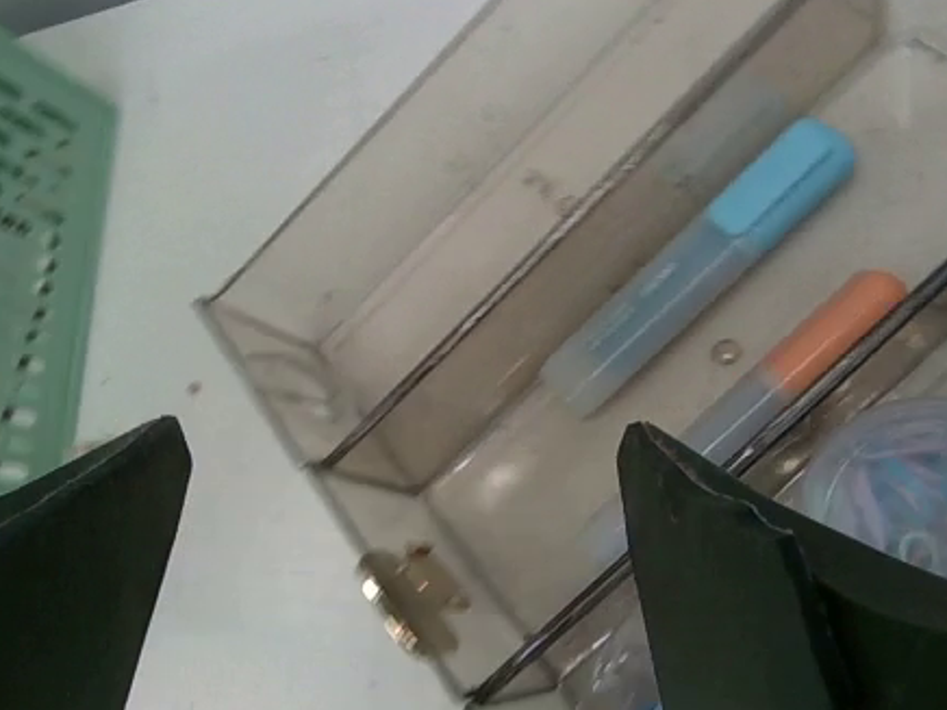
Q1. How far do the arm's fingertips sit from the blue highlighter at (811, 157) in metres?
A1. 0.175 metres

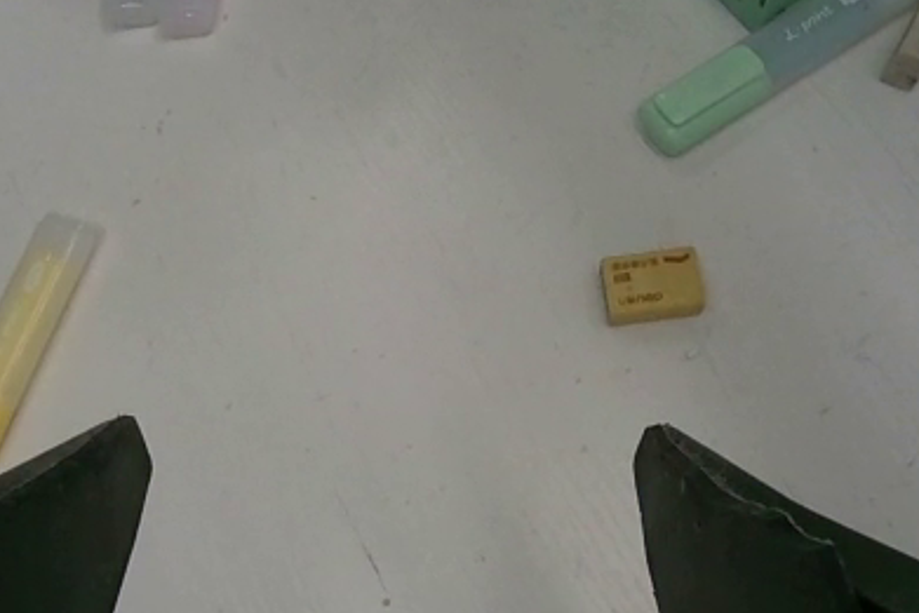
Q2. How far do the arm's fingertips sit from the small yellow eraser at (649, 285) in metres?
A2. 0.186 metres

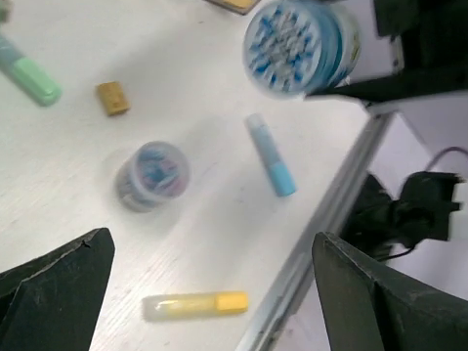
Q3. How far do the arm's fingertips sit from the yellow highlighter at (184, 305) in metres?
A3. 0.257 metres

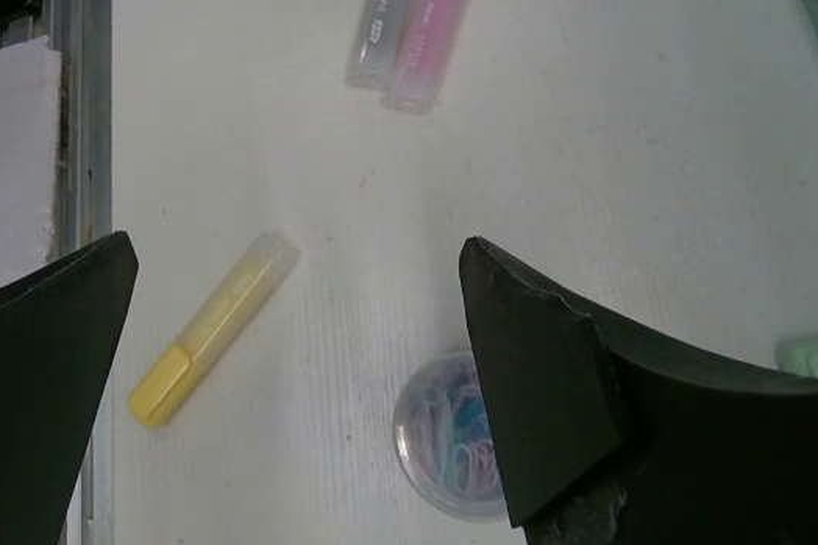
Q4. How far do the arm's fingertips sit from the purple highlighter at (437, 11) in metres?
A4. 0.201 metres

